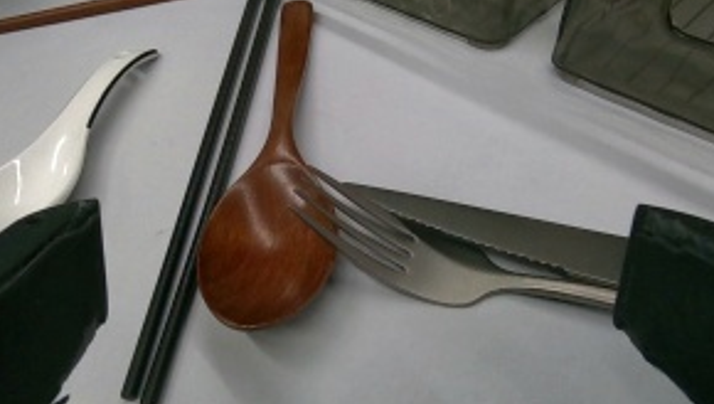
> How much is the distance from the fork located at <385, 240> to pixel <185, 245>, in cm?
roughly 6.7 centimeters
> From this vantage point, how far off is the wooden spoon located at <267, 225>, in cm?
The depth is 15.9 centimeters.
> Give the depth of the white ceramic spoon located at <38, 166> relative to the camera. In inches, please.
The depth is 7.5 inches.
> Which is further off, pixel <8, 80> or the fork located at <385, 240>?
The more distant is pixel <8, 80>.
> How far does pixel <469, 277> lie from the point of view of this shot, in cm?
About 15.9 centimeters from the camera.
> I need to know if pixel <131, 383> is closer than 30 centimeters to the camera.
Yes.
